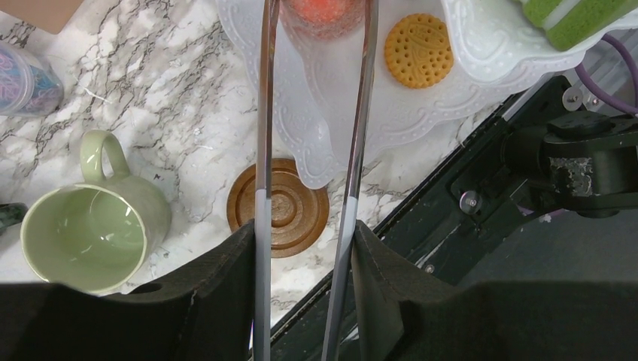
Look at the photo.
Q: If I nudge the pale green mug @ (96,225) closer to the round yellow cookie @ (419,59), which way does it travel in the photo, right or left?
A: right
Q: Suppose you list the objects from nearest to farthest relative to the camera. Is the round yellow cookie @ (419,59) listed later than the pale green mug @ (96,225)?
A: no
Q: If this photo were flipped top-to-bottom, which side of the pale green mug @ (96,225) would the round yellow cookie @ (419,59) be on: right or left?
A: right
Q: Should a person facing the camera turn right to look at the white plate @ (501,47)?
A: no
